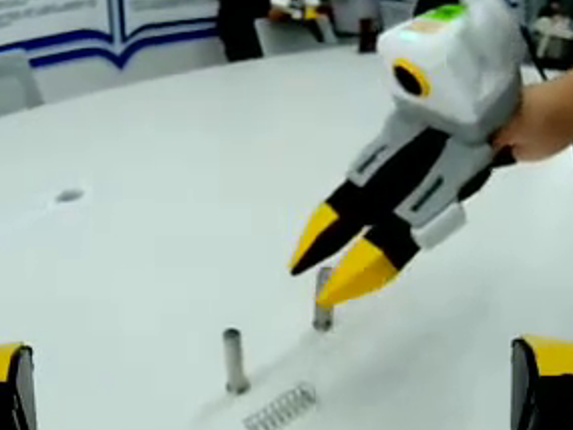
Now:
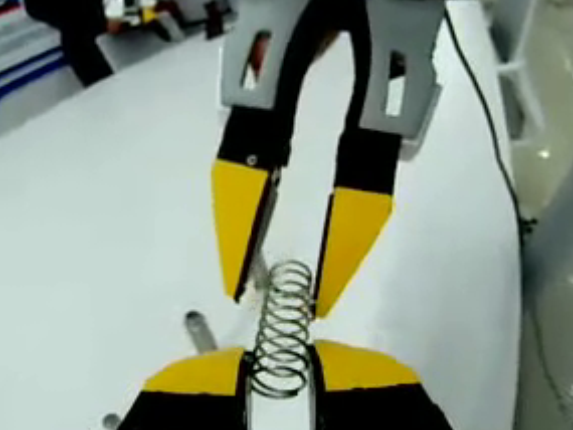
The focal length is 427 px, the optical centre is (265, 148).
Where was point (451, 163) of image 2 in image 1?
[560, 224]
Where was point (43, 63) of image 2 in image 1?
[194, 28]
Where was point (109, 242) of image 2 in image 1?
[240, 199]
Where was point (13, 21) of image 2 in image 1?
out of view
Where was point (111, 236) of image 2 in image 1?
[243, 195]
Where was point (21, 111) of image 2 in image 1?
[161, 65]
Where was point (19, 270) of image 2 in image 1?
[145, 198]
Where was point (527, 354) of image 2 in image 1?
out of view
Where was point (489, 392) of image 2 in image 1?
hidden
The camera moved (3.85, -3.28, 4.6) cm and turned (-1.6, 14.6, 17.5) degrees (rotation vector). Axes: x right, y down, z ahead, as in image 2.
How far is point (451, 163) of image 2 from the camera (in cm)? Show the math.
In image 1: (560, 224)
Lens distortion: too large to triangulate
Depth by eye ≈ 47.0 cm
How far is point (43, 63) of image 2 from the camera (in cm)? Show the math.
In image 1: (194, 28)
Lens distortion: too large to triangulate
Depth by eye ≈ 231.2 cm
